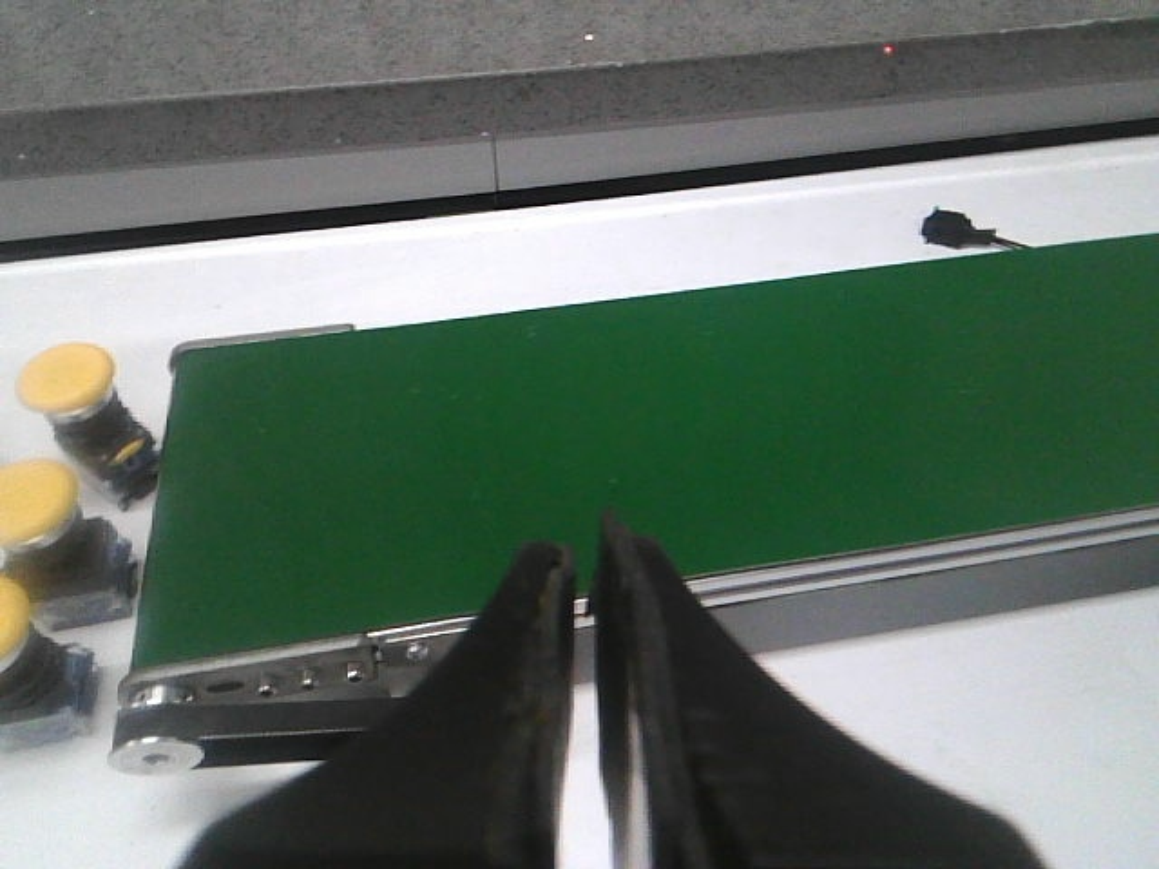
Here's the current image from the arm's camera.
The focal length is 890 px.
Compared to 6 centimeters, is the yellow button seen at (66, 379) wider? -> no
